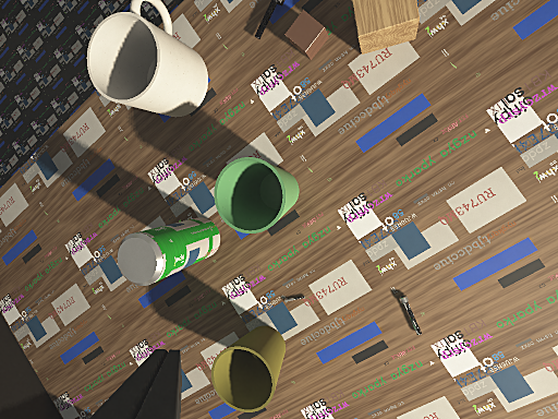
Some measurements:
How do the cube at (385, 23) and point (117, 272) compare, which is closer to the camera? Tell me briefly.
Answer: The cube at (385, 23) is the nearer one.
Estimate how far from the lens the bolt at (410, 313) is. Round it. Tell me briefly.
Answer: Roughly 41 cm.
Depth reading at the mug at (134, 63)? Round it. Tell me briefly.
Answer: Somewhere near 45 cm.
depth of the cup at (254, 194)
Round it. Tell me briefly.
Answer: Estimated at 43 cm.
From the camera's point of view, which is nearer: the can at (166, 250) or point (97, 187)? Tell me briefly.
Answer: That would be the can at (166, 250).
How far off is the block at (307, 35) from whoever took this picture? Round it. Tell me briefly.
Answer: 39 cm or so.
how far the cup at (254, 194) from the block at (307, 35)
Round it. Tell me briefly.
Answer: 18 cm
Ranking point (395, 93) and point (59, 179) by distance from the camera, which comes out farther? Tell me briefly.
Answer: point (59, 179)
